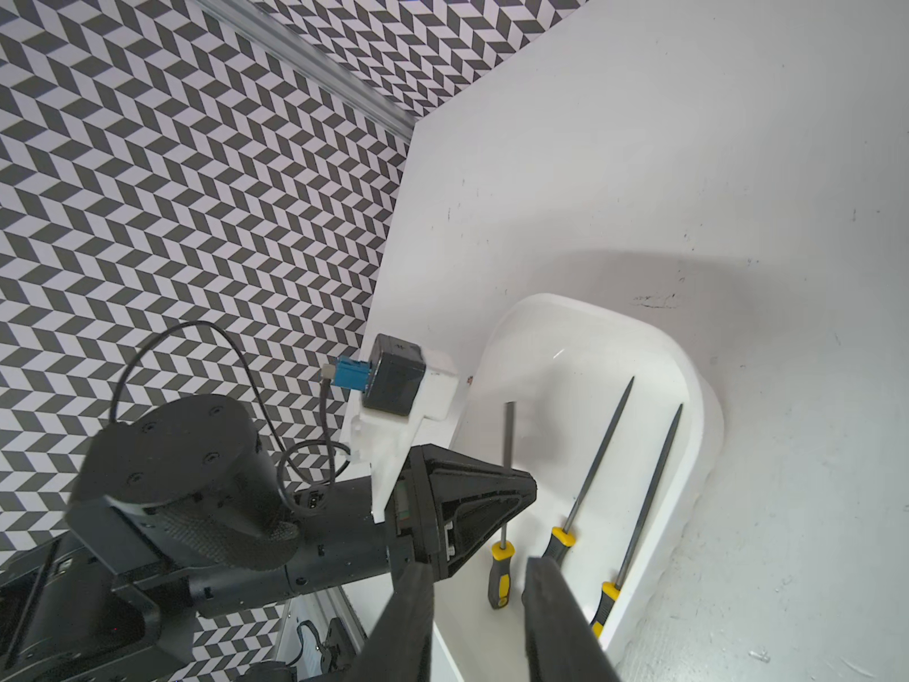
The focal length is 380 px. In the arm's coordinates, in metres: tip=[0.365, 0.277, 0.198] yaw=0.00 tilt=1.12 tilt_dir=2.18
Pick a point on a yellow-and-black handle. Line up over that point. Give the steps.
Yellow-and-black handle: pixel (500, 552)
Where the gripper would land: (662, 544)
Gap right in the image ≈ -0.142 m
Gap up in the image ≈ -0.016 m
Image right, in the arm's axes = (cos(yaw), sin(yaw)) = (cos(0.00), sin(0.00)) = (1.000, 0.000)
Image up, in the arm's axes = (-sin(yaw), cos(yaw)) = (0.000, 1.000)
Move = gap right × image right + gap up × image up = -0.142 × (1.000, 0.000) + (-0.016) × (0.000, 1.000) = (-0.142, -0.016) m
Target = tip + move = (0.365, 0.277) + (-0.142, -0.016) = (0.223, 0.261) m
Distance to move = √((-0.142)² + (-0.016)²) = 0.143 m
Lined up before the move (within 0.02 m)? 0.143 ≥ 0.02, so no
